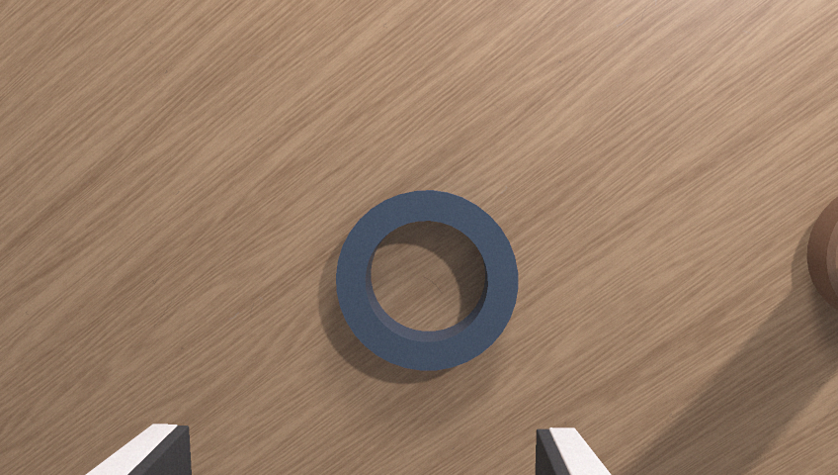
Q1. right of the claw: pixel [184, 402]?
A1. no

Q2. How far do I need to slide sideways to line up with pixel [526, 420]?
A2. 7.8 cm to the right

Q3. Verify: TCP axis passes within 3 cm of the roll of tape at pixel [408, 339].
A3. no

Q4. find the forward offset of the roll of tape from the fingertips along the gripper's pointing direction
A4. 22.0 cm

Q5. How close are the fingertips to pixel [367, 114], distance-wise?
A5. 26.5 cm

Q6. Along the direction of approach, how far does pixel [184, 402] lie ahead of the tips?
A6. 24.8 cm

